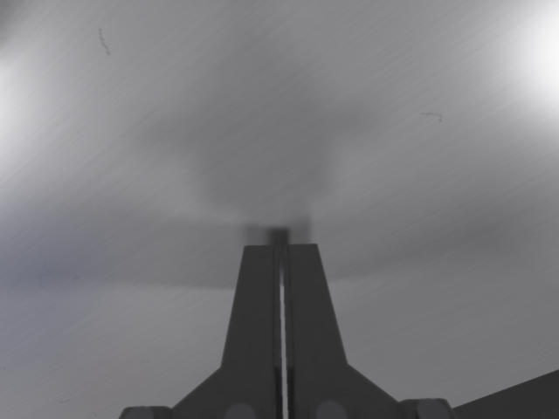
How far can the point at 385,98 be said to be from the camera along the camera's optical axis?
3.11 inches

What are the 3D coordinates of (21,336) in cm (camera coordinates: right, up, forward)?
(-8.1, -4.0, 11.4)

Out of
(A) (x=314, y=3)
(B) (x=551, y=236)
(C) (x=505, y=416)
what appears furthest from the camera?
(C) (x=505, y=416)

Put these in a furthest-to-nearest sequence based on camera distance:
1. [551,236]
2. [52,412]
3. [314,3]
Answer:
[52,412]
[551,236]
[314,3]

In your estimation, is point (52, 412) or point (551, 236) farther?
point (52, 412)

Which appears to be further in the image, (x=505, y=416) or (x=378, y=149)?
(x=505, y=416)

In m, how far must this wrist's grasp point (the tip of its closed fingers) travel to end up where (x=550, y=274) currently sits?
0.09

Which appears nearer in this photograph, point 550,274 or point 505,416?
point 550,274

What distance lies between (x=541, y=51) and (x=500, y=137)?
0.02 m

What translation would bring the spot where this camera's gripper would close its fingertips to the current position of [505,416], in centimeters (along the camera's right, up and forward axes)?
(24.3, -20.6, 29.6)

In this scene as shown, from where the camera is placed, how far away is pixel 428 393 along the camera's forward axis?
0.489ft

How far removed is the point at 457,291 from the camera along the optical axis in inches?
4.54

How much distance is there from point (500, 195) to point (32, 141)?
0.11 metres

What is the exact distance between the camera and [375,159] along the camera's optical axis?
87 mm

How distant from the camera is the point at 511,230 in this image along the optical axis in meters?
0.10

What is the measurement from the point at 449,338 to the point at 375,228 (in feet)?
0.20

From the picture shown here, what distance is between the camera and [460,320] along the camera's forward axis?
124 millimetres

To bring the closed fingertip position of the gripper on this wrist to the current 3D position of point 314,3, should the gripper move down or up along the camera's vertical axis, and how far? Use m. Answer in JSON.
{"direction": "up", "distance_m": 0.056}

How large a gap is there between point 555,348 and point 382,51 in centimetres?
13.3

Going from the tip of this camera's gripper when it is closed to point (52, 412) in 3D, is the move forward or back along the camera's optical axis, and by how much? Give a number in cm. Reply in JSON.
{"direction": "forward", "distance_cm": 4.1}

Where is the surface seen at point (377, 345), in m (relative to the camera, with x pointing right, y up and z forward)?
(0.035, -0.048, 0.128)

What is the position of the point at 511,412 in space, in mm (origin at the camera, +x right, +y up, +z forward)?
(250, -219, 394)

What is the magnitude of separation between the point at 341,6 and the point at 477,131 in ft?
0.14

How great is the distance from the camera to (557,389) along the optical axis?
384 millimetres

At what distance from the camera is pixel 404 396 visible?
0.490 feet

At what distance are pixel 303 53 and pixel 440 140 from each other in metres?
0.04

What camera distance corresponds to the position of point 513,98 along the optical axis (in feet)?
0.27
